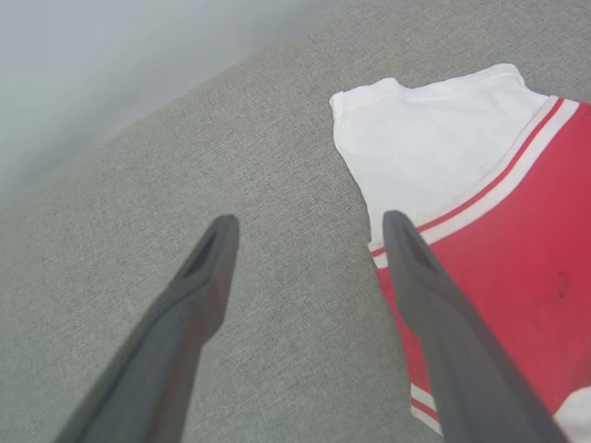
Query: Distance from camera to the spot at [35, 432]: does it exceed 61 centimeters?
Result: no
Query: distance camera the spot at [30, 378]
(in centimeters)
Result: Approximately 27.8 centimeters.
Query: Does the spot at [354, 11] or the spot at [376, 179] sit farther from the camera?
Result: The spot at [354, 11] is further away.
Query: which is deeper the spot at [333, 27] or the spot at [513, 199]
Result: The spot at [333, 27], I'd say.
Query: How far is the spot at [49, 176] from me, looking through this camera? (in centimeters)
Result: The spot at [49, 176] sits about 35.6 centimeters away.
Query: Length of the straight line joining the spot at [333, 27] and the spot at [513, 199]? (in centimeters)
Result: Estimated: 21.4 centimeters.
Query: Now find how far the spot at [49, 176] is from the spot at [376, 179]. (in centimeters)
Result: Best guess: 30.7 centimeters.
